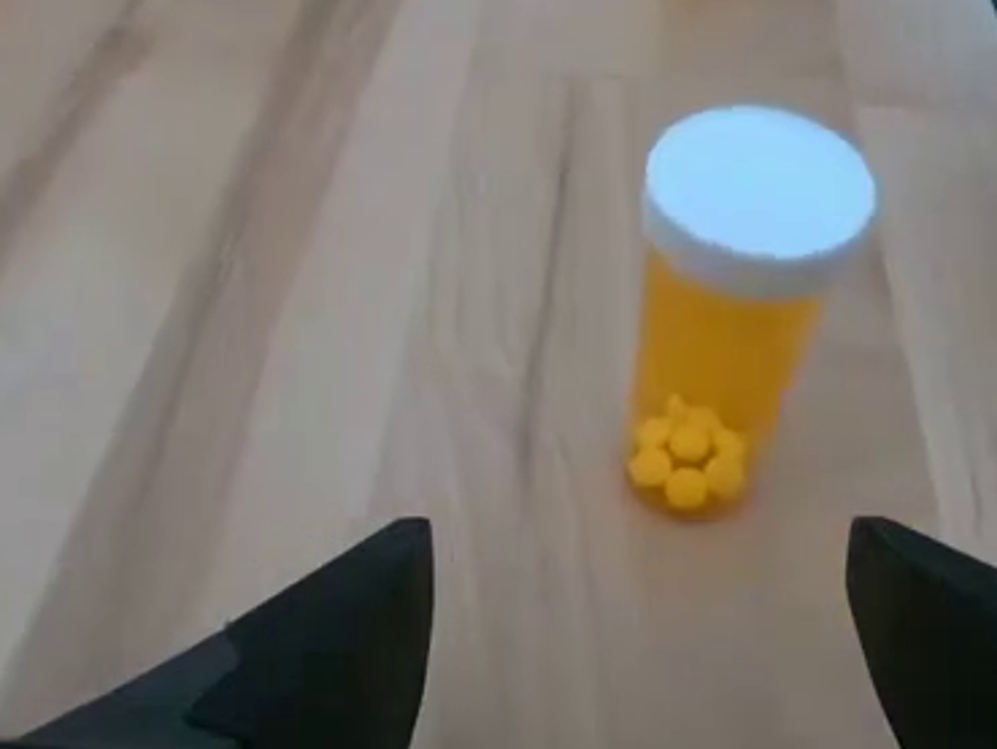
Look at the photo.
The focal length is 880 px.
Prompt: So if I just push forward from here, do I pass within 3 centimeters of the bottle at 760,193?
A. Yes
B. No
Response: B.

